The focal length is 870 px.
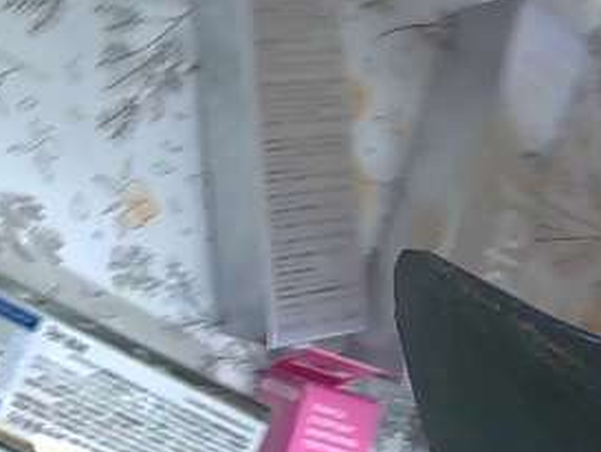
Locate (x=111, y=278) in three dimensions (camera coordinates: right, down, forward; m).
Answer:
(-0.070, 0.020, 0.314)

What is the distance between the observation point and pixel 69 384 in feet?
0.862

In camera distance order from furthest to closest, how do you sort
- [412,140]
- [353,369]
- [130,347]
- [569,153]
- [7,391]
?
[569,153]
[412,140]
[353,369]
[130,347]
[7,391]

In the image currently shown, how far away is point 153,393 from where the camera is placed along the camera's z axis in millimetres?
278

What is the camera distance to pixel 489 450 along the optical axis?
117 millimetres

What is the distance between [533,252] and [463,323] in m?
0.320

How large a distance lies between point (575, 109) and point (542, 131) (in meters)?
0.078

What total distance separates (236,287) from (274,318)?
2.3 centimetres

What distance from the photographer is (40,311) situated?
0.259 m

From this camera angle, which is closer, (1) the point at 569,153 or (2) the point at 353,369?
(2) the point at 353,369

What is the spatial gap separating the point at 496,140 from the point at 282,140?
103mm

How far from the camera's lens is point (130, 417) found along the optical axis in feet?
0.900

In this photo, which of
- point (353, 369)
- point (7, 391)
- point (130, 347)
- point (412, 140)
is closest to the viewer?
point (7, 391)

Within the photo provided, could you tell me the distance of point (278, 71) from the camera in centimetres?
30.7

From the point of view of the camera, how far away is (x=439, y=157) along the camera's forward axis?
37.6 centimetres

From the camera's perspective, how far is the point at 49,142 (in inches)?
11.75

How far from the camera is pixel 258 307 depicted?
0.311 meters

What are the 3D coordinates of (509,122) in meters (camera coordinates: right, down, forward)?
(0.084, -0.043, 0.370)

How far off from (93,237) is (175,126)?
2.08 inches

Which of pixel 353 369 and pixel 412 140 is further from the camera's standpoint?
pixel 412 140

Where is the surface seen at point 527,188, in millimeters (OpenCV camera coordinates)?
(92, -16, 376)

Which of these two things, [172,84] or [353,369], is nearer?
[172,84]

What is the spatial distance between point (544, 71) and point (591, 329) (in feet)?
0.441
